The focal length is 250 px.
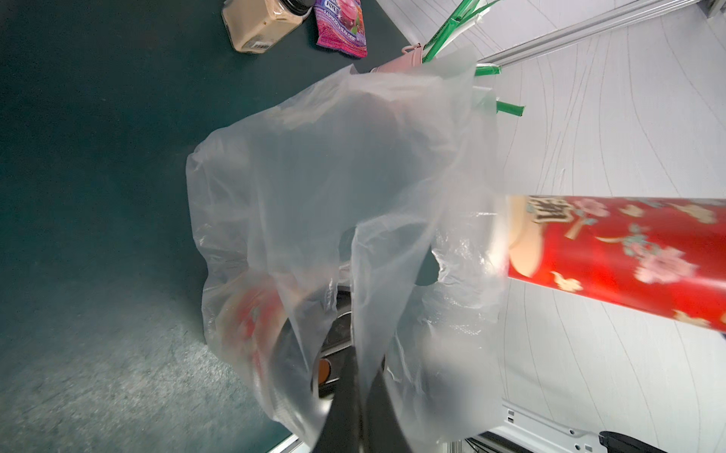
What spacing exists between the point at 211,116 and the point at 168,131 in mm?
46

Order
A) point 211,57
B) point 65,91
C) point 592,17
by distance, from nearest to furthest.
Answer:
point 65,91 → point 211,57 → point 592,17

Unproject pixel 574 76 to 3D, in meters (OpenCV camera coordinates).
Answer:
(0.533, -0.334, 0.627)

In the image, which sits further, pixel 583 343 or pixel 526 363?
pixel 526 363

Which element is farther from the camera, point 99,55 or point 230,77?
point 230,77

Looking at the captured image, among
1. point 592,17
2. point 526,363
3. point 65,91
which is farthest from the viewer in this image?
point 526,363

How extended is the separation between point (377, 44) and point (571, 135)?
51.8cm

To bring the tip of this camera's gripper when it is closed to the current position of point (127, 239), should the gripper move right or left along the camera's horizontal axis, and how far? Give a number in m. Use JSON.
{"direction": "left", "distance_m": 0.196}

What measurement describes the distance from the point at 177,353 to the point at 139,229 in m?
0.11

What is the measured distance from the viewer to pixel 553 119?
0.65 m

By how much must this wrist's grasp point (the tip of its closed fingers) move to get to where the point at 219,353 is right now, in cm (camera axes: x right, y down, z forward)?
(-13.7, 7.2, 15.3)

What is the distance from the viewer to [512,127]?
70.6cm

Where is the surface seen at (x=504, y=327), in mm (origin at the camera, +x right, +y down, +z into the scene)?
(404, 277, 704)

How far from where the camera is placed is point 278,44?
1.099ft

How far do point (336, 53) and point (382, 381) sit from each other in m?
0.46

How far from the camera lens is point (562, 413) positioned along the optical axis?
0.62 meters

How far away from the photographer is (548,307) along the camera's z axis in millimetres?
643

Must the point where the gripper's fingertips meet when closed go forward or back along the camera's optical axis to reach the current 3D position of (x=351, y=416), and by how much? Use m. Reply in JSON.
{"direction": "back", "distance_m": 0.031}

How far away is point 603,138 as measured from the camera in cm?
59.3

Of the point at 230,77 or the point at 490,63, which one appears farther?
the point at 490,63

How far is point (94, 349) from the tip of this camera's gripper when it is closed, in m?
0.23

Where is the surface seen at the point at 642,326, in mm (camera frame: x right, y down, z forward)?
(603, 212, 539)

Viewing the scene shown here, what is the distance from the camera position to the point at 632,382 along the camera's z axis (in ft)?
1.79

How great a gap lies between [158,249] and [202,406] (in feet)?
0.51

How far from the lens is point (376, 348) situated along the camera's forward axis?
89 millimetres

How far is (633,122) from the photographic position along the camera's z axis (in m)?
0.56

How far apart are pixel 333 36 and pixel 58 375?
45.7 centimetres
